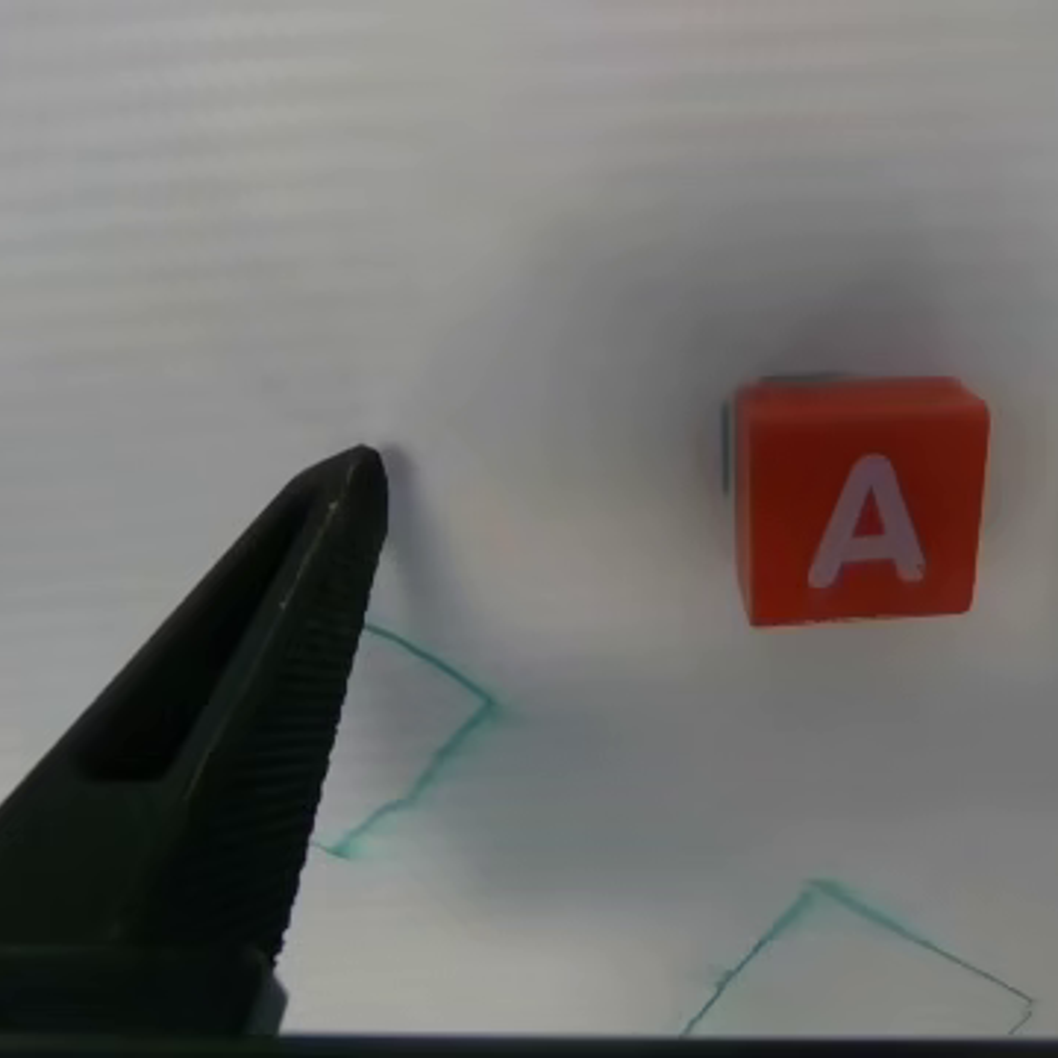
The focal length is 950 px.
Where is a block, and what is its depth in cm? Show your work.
Location: (859, 504)
Edges: (737, 503), (983, 498)
Size in the image = sqrt((983 - 737)^2 + (503 - 498)^2) = 246 px
Actual size: about 3.1 cm
Depth = focal length * actual size / size in the image = 950 * 3.1 / 246 = 12.0 cm
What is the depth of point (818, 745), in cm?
15.2
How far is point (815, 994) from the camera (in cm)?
17.4
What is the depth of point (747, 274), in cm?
12.2
